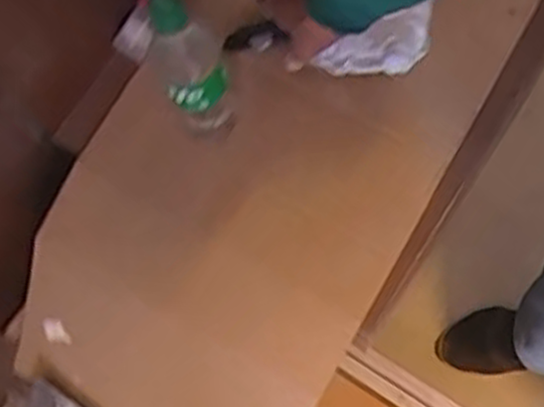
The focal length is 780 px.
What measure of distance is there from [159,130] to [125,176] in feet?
0.199

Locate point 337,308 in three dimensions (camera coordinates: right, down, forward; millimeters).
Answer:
(69, 110, 808)

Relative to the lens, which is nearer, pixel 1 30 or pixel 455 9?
pixel 1 30

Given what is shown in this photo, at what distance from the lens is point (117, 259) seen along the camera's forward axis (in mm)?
865

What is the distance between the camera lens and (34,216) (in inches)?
37.91

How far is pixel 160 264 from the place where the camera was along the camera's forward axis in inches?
34.22

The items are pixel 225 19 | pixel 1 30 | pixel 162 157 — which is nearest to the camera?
pixel 1 30

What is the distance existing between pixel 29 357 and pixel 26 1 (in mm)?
397

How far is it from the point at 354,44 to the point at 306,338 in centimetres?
31.4

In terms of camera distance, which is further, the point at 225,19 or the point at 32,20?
the point at 225,19

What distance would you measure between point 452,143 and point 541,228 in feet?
2.111

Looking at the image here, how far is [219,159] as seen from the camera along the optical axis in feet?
2.863

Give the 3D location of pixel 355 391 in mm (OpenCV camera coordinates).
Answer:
(116, 263, 1069)

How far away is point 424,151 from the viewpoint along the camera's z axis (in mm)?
840

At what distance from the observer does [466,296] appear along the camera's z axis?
4.441 feet

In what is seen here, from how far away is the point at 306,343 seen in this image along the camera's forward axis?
0.809 metres

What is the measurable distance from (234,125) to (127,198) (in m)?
0.140

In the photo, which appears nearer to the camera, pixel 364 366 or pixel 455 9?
pixel 455 9

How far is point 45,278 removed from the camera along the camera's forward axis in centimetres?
87.5

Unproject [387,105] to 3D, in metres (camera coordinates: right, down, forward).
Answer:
(0.128, -0.108, 0.862)

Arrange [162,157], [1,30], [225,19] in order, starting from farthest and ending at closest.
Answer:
1. [225,19]
2. [162,157]
3. [1,30]

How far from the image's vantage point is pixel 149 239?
0.870 meters

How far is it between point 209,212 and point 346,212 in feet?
0.504
